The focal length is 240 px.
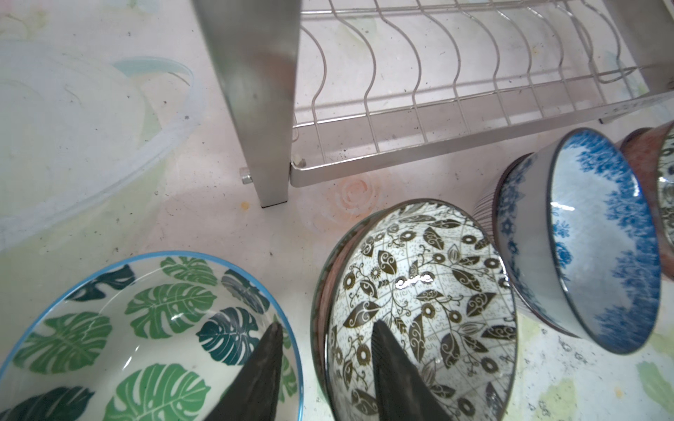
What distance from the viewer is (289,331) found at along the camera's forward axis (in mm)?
114

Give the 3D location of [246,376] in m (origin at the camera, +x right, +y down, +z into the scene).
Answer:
(-0.023, 0.045, 0.066)

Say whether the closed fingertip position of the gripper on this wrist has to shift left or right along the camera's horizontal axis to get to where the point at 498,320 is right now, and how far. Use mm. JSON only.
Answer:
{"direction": "right", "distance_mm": 93}

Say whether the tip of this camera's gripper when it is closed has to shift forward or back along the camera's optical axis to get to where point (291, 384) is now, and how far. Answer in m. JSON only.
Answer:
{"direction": "forward", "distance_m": 0.020}

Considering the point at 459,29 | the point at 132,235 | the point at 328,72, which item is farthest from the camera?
the point at 459,29

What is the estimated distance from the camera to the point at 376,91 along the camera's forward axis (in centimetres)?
21.5

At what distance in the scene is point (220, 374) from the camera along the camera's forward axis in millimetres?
144

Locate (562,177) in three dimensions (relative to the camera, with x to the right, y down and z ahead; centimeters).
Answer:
(17.3, -1.7, 17.4)

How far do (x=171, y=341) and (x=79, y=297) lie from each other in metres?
0.06

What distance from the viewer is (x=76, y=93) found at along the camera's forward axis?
0.17 m

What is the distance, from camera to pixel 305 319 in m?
0.17

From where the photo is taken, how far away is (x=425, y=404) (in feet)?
0.19

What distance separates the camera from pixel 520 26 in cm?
26.8

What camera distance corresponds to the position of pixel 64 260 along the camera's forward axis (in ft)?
0.49

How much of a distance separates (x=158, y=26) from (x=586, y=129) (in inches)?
12.29

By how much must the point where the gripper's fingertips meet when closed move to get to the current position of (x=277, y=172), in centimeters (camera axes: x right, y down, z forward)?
(-2.6, -6.5, 2.7)

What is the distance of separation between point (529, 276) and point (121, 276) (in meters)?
0.20

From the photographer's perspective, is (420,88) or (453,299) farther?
(420,88)

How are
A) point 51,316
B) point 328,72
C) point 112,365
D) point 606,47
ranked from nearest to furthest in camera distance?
point 51,316, point 112,365, point 328,72, point 606,47

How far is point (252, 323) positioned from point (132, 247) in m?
0.10

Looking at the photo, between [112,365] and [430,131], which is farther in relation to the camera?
[430,131]

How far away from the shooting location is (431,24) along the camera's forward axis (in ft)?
0.80

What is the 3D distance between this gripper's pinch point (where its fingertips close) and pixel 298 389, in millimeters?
37

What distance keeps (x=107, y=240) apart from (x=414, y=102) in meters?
0.26

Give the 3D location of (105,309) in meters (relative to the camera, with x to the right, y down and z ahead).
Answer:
(-0.109, 0.049, 0.116)

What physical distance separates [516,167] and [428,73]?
127 millimetres

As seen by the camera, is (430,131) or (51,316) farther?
(430,131)
